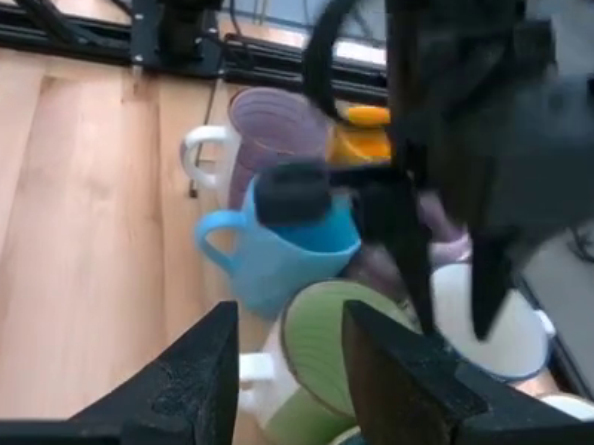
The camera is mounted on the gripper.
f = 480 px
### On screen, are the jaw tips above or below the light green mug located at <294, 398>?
Above.

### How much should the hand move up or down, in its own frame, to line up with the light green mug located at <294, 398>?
Down by 0.124 m.

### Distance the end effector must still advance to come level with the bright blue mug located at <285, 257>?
0.202 m.

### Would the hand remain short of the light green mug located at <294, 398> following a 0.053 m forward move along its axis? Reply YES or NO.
YES.

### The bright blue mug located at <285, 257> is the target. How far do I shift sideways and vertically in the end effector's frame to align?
Right by 0.013 m / down by 0.072 m.

